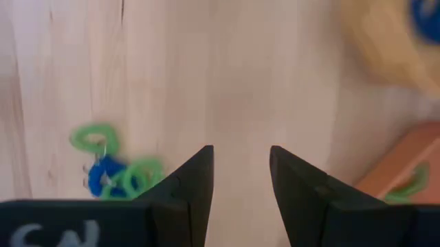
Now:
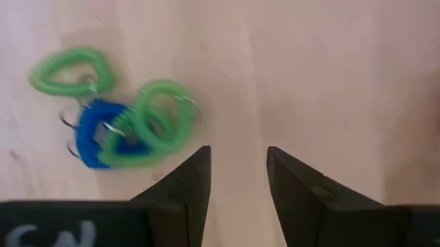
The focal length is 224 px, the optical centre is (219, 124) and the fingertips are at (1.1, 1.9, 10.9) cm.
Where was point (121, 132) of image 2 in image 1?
[114, 184]
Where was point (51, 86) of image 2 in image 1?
[81, 144]
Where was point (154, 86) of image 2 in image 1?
[140, 161]
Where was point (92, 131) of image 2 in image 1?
[99, 177]
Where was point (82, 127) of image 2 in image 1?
[93, 174]
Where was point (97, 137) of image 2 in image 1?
[101, 182]
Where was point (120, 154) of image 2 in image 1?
[112, 196]
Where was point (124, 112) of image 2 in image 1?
[119, 172]
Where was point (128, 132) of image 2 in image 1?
[119, 184]
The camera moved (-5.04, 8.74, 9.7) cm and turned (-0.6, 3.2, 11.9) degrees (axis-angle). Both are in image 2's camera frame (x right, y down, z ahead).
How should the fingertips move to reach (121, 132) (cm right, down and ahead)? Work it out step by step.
Same point in image 1: (114, 184)
Lens distortion: small
Without the rotation = (114, 184) rotated by (0.6, -3.2, -11.9) degrees = (114, 205)
Disparity in y = 205 - 132 = 73 px
Pixels from centre = 205 - 124 = 81 px
Depth = (focal length × move down - pixels from centre × move ahead) / disparity = (224 × 8.74 - 81 × 9.7) / 73 = (1957.76 - 785.7) / 73 = 1172.06 / 73 = 16.1 cm
Right of the camera = (x - centre x) × depth / focal length = (121 - 219) × 16.1 / 224 = -7.0 cm
Down from the camera = (y - centre y) × depth / focal length = (132 - 124) × 16.1 / 224 = 0.6 cm
Offset = (right, down, depth) - fingertips = (-7.0, 0.6, 16.1) - (1.1, 1.9, 10.9) = (-8.1, -1.3, 5.2) cm
Between the fingers? no
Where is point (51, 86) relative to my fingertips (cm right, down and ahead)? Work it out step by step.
Same point in image 1: (81, 144)
Lens distortion: small
Without the rotation = (81, 144) rotated by (0.6, -3.2, -11.9) degrees = (71, 173)
Disparity in y = 173 - 86 = 87 px
Pixels from centre = 173 - 124 = 49 px
Depth = (focal length × move down - pixels from centre × move ahead) / disparity = (224 × 8.74 - 49 × 9.7) / 87 = (1957.76 - 475.3) / 87 = 1482.46 / 87 = 17.0 cm
Right of the camera ≈ -12.9 cm
Down from the camera ≈ -2.9 cm
Offset = (right, down, depth) - fingertips = (-12.9, -2.9, 17.0) - (1.1, 1.9, 10.9) = (-14.0, -4.8, 6.1) cm
Between the fingers? no
